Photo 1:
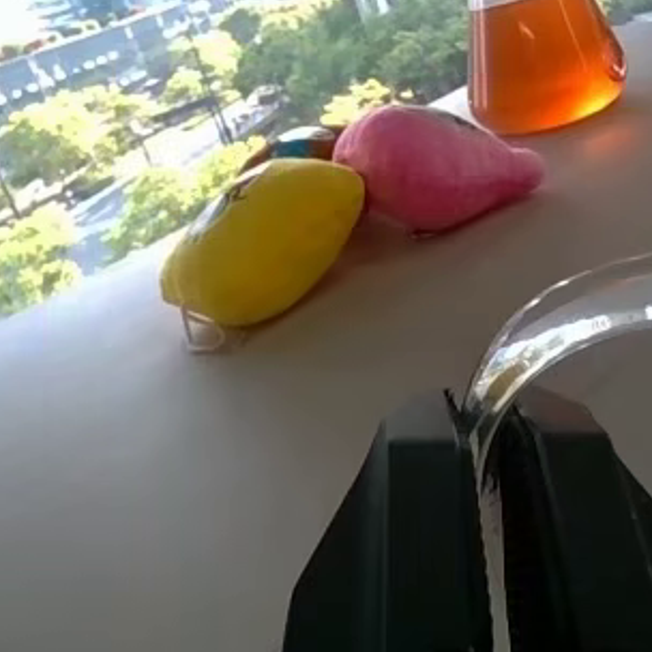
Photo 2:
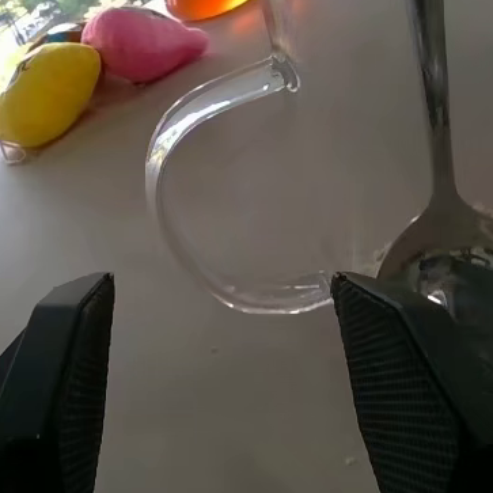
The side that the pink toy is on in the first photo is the right.
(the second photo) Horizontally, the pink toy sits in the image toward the left.
